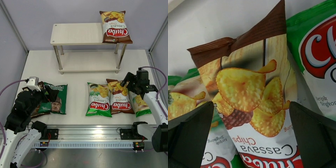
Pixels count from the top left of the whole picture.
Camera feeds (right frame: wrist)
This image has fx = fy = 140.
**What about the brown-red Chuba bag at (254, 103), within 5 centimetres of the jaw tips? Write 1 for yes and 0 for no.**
1

